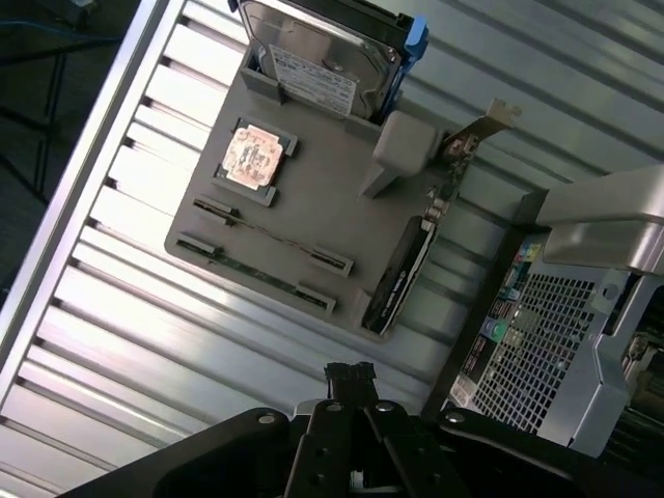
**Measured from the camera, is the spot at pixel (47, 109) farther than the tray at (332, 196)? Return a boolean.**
True

